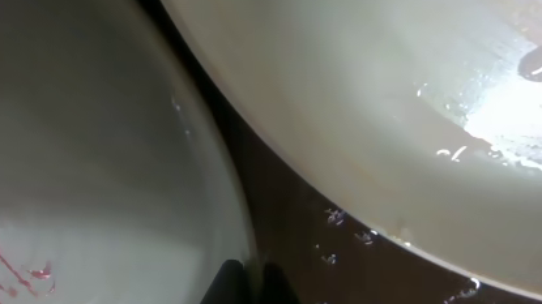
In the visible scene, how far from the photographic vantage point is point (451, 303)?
113mm

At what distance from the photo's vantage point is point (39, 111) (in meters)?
0.10

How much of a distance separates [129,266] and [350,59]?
8.1cm

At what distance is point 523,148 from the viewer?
0.09 metres

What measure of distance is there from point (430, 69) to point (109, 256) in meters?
0.09

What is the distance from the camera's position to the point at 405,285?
11.2cm

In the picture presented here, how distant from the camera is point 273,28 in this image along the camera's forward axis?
0.277ft

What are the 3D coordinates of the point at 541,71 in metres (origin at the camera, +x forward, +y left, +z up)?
(0.083, -0.052, 0.016)

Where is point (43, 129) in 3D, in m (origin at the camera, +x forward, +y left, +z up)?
(0.101, 0.056, 0.005)

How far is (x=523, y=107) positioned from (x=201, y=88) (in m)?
0.07

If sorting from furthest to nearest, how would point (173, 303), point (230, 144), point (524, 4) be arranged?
point (173, 303), point (230, 144), point (524, 4)

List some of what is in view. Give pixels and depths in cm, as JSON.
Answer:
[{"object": "tray floor", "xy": [359, 272], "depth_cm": 11.2}, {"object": "red-smeared plate", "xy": [34, 154], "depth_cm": 10.4}]

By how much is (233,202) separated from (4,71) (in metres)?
0.06

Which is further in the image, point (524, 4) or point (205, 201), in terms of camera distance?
point (205, 201)

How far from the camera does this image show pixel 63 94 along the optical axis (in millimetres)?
96

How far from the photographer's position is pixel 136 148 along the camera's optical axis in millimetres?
100

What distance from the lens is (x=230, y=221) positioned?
0.11 m

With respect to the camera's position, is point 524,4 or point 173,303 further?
point 173,303
